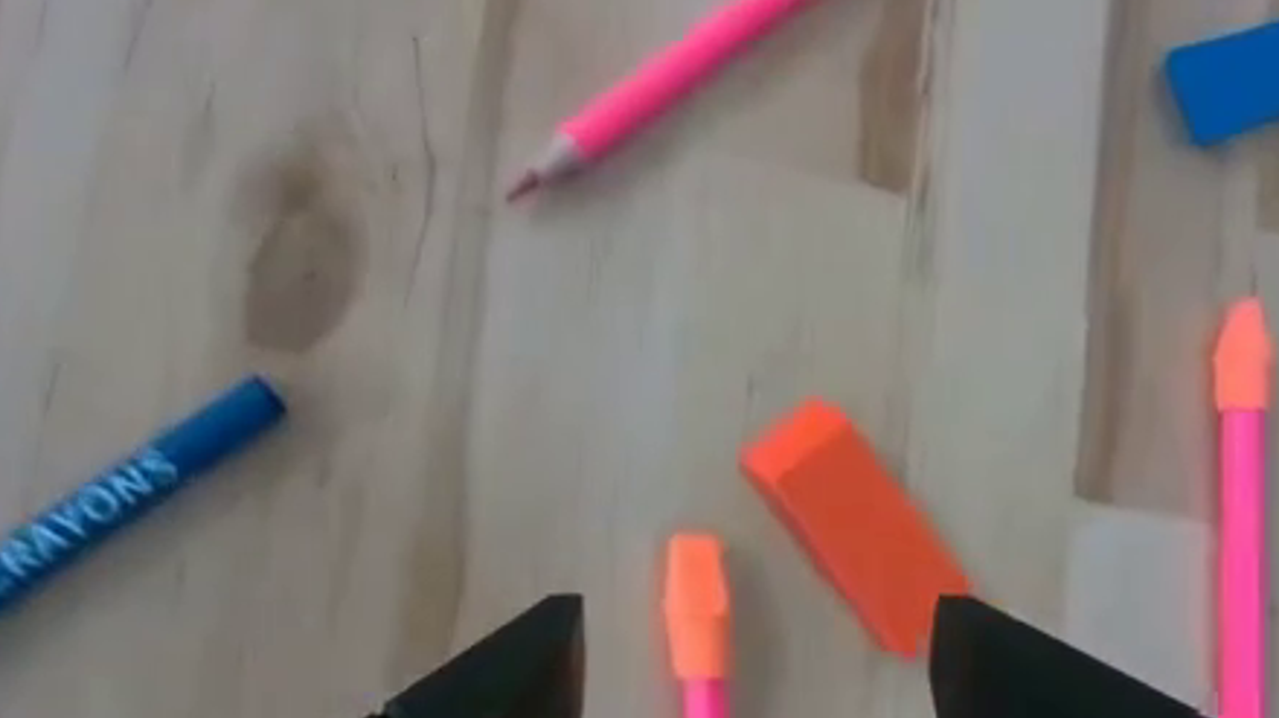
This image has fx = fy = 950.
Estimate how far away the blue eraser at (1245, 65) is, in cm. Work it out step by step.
Real span ≈ 2.2 cm
Edges: (1235, 33), (1266, 124)
Span in the image = sqrt((1266 - 1235)^2 + (124 - 33)^2) = 96 px
Distance = focal length * real span / span in the image = 950 * 2.2 / 96 = 21.8 cm
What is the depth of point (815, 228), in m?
0.19
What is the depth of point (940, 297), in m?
0.19
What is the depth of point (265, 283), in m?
0.16
